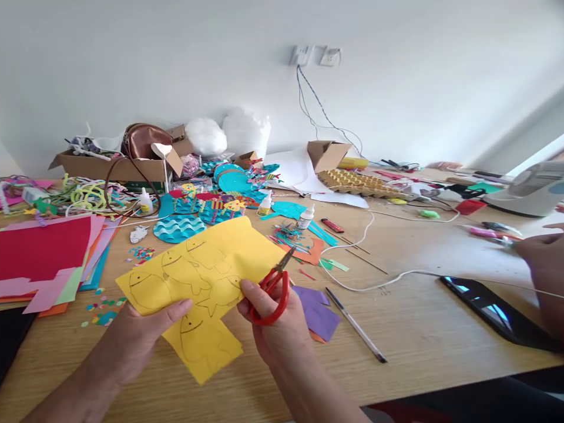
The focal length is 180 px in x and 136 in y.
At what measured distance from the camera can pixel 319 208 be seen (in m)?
0.803

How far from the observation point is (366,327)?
0.370 meters

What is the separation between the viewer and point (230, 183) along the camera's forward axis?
2.374ft

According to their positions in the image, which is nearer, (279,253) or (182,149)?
(279,253)

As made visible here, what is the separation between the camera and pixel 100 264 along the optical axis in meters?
0.275

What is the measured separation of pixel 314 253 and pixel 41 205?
0.764m

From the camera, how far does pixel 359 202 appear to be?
919mm

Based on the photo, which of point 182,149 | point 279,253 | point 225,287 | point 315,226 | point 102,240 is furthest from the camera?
point 182,149

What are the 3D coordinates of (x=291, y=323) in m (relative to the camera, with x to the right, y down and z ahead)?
(0.008, 0.149, 0.202)

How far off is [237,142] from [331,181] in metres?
0.544

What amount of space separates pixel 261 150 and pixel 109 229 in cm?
91.6

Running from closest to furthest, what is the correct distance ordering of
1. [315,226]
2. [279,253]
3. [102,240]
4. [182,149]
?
[279,253]
[102,240]
[315,226]
[182,149]

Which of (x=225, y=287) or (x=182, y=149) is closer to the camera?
(x=225, y=287)

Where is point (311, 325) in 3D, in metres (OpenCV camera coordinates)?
(0.043, 0.242, 0.334)

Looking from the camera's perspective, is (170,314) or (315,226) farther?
(315,226)

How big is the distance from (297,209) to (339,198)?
25.9cm

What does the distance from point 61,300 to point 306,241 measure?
0.549 m

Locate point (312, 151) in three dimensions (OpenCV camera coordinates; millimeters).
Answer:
(156, -453, 1173)

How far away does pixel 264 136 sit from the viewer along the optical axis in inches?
39.17

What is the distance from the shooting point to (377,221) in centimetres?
79.1

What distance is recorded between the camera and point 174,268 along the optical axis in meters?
0.185

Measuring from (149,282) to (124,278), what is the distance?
0.101ft

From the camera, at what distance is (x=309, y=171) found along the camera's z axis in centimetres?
109.4
